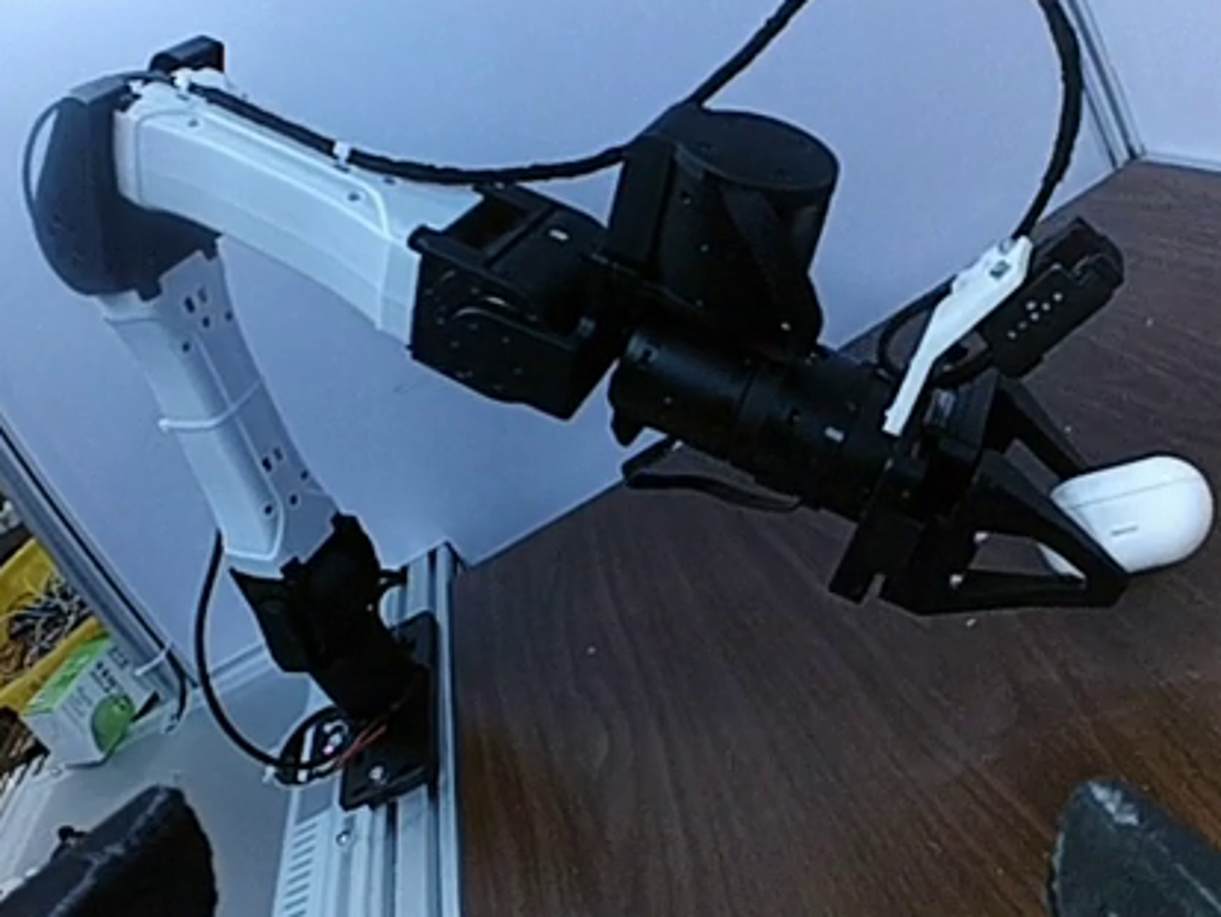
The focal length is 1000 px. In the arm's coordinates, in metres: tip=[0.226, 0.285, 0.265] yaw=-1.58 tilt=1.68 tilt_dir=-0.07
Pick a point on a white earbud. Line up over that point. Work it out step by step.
White earbud: pixel (1145, 511)
Spot straight below the gripper: below the picture
Error right in the picture ≈ 0.127 m
Error up in the picture ≈ 0.216 m
Picture right, in the arm's axes = (cos(yaw), sin(yaw)) = (cos(-1.58), sin(-1.58)) = (-0.009, -1.000)
Picture up, in the arm's axes = (-sin(yaw), cos(yaw)) = (1.000, -0.009)
Move = error right × picture right + error up × picture up = 0.127 × (-0.009, -1.000) + 0.216 × (1.000, -0.009) = (0.215, -0.129) m
Target = tip + move = (0.226, 0.285) + (0.215, -0.129) = (0.441, 0.156) m
Distance to move = √(0.215² + (-0.129)²) = 0.251 m
Lined up before the move (within 0.02 m)? 0.251 ≥ 0.02, so no
